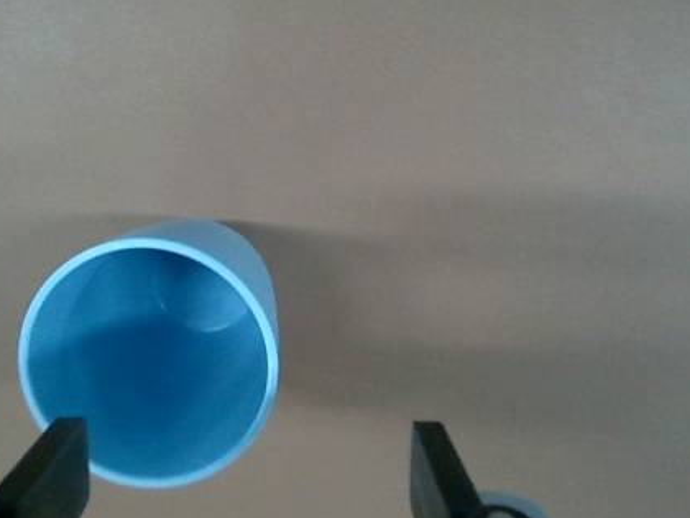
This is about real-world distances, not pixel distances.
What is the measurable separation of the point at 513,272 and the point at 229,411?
0.143m

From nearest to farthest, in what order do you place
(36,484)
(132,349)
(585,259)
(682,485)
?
(36,484) < (132,349) < (585,259) < (682,485)

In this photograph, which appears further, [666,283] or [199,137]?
[666,283]

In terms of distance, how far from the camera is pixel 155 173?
10.98 inches

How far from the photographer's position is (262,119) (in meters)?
0.276

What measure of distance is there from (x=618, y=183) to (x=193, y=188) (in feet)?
0.623

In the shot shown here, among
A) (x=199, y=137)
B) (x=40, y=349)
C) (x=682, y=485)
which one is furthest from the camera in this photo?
(x=682, y=485)

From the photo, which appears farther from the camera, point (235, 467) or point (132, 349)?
point (235, 467)

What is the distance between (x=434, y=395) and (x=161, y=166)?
16.5 centimetres

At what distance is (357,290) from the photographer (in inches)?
11.61

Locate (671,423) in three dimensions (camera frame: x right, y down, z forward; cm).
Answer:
(15.3, 7.7, 31.6)

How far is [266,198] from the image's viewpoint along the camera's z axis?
0.284 metres

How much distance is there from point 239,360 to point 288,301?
0.039m

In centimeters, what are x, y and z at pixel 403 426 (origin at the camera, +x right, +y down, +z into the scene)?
(2.7, 7.9, 31.0)

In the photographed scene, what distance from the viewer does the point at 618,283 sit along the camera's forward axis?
0.984ft

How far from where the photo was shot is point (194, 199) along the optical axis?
28.2cm

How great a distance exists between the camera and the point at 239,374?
25.7 centimetres

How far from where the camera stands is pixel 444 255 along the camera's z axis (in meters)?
0.293

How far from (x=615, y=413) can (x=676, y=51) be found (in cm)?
16.6

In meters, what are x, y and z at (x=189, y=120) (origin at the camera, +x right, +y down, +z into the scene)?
(-0.069, -0.061, 0.274)

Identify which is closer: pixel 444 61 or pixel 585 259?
pixel 444 61

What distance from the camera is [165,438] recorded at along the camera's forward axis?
0.734ft

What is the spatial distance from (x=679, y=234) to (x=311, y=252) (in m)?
0.166
